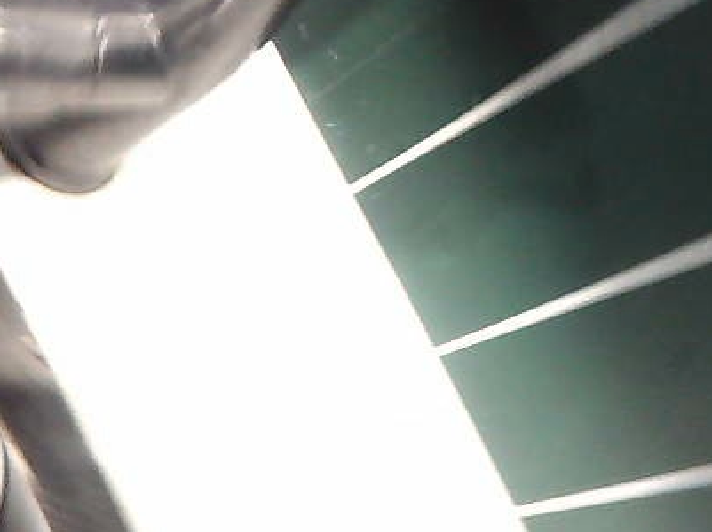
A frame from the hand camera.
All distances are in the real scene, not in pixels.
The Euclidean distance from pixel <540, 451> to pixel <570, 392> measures 3.1 cm.
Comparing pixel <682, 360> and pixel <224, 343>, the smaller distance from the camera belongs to pixel <682, 360>.
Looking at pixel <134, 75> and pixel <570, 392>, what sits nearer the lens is pixel <134, 75>.
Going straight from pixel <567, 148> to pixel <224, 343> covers 16.0 cm.
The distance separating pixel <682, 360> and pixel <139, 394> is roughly 19.8 cm.
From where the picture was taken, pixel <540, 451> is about 32.0 cm away.
